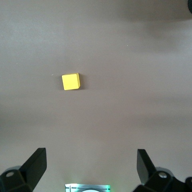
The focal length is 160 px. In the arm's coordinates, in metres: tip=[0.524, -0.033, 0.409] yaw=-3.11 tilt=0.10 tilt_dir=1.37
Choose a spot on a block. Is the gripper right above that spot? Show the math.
Block: at (71, 81)
Where the gripper would land: (101, 89)
Error right in the image ≈ -0.100 m
Error up in the image ≈ 0.033 m
Image right, in the arm's axes = (cos(yaw), sin(yaw)) = (cos(-3.11), sin(-3.11)) = (-1.000, -0.032)
Image up, in the arm's axes = (-sin(yaw), cos(yaw)) = (0.032, -1.000)
Move = error right × image right + error up × image up = -0.100 × (-1.000, -0.032) + 0.033 × (0.032, -1.000) = (0.101, -0.030) m
Goal = tip + move = (0.524, -0.033) + (0.101, -0.030) = (0.625, -0.063) m
Length of the move = √(0.101² + (-0.030)²) = 0.105 m
Lined up (within 0.02 m)? 0.105 ≥ 0.02, so no
